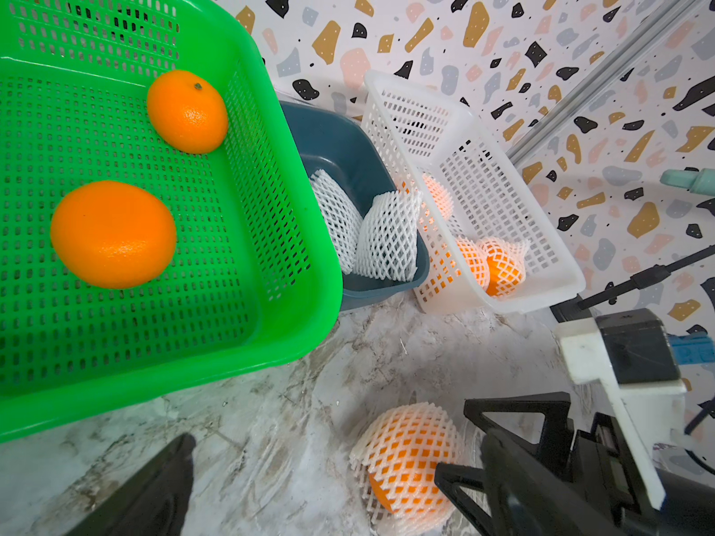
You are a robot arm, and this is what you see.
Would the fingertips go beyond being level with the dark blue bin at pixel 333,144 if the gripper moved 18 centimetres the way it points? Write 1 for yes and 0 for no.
0
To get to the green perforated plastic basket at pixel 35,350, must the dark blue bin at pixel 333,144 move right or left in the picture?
Left
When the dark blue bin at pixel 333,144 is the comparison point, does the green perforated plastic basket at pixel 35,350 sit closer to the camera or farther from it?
Closer
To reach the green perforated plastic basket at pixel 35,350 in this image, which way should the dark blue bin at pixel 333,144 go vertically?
Down
